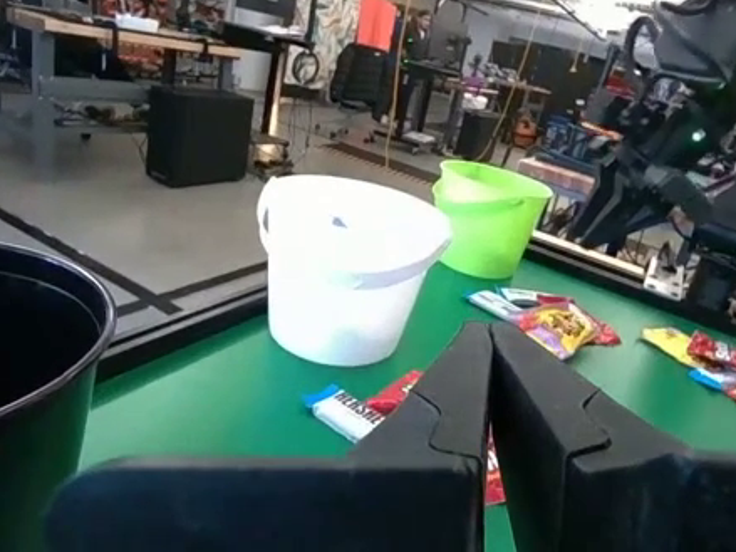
**Question:** how much left or right till im lined up with the black bucket at pixel (9, 314)
Tell me briefly.
**Answer:** Roughly 8.2 inches left.

**Question:** Determine the left-right offset of the white bucket at pixel (369, 255) from the fingertips. Tell me briefly.
**Answer:** Approximately 2.4 inches left.

**Question:** From the camera, how far is the black bucket at pixel (9, 314)? Tell me briefly.
**Answer:** Around 9.7 inches.

